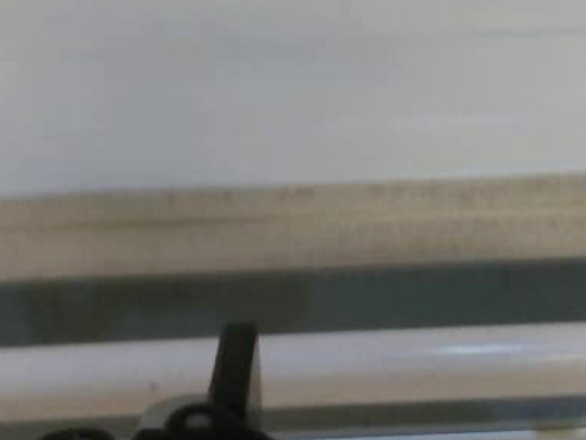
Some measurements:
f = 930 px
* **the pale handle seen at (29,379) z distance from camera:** 26.5 cm
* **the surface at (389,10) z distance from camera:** 31.5 cm
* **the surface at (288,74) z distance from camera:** 30.2 cm
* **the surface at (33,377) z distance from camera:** 26.5 cm
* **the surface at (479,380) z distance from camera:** 27.3 cm
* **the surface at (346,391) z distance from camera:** 27.3 cm
